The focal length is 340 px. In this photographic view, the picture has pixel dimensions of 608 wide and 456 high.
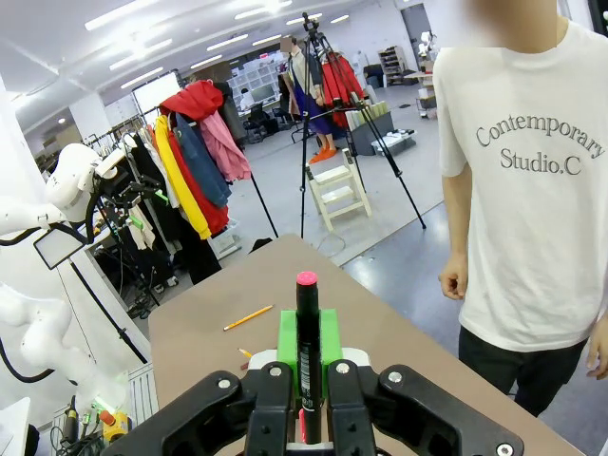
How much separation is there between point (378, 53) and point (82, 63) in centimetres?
550.1

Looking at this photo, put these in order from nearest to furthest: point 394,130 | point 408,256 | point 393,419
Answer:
point 393,419 < point 408,256 < point 394,130

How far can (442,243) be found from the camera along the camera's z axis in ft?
7.956

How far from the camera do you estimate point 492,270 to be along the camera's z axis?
0.605 meters

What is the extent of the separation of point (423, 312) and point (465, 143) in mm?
1597

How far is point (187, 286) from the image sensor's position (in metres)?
3.124

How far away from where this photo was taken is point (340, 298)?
862mm

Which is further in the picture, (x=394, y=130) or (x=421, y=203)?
(x=394, y=130)

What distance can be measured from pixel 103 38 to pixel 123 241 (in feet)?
8.420

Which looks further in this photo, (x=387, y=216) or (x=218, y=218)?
(x=387, y=216)

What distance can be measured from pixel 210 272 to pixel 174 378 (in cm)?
154.3

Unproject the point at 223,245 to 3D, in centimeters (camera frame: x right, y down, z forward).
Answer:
(-82.7, 7.6, 345.2)

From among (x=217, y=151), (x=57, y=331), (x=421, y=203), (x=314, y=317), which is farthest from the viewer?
(x=421, y=203)

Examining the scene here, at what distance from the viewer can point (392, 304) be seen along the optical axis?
2.109 metres

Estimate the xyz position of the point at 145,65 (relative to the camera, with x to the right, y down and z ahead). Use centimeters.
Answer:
(-292.0, -317.2, 532.3)

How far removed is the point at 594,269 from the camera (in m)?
0.431

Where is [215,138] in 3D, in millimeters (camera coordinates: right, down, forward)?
(-558, -620, 2039)

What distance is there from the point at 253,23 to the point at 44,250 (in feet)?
19.737

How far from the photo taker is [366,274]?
8.052 ft

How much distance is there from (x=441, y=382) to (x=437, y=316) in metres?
1.436

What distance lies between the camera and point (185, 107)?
1914 millimetres

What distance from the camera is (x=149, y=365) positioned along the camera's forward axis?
1083mm

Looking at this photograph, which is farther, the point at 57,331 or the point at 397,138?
the point at 397,138
